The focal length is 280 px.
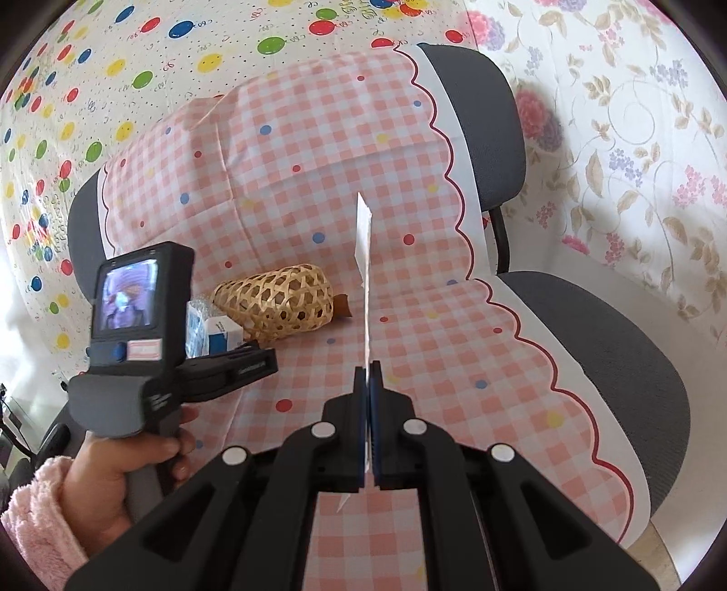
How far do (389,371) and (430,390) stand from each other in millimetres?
44

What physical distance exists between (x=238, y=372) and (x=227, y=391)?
0.062 feet

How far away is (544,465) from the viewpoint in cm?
13.2

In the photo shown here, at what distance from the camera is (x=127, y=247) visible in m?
0.322

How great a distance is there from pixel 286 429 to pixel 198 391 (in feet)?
0.276

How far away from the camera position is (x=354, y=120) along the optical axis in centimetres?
29.5

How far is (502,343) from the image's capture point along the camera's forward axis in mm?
240

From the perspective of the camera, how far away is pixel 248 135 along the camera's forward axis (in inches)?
11.36

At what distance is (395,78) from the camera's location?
27.8cm

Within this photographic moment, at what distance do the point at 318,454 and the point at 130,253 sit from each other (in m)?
0.181

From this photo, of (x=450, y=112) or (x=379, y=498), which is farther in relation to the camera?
(x=450, y=112)

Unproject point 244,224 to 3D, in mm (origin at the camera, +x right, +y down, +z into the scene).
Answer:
(-149, -104, 323)

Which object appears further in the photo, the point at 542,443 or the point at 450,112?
the point at 450,112

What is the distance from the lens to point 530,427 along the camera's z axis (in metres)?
0.159

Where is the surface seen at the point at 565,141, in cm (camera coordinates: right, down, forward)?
(38.9, -31.7, 35.9)

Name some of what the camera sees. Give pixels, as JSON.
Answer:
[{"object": "fluffy pink sleeve", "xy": [37, 514]}, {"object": "grey office chair", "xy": [605, 332]}]

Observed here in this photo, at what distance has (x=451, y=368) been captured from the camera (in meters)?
0.232

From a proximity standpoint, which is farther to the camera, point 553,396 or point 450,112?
point 450,112
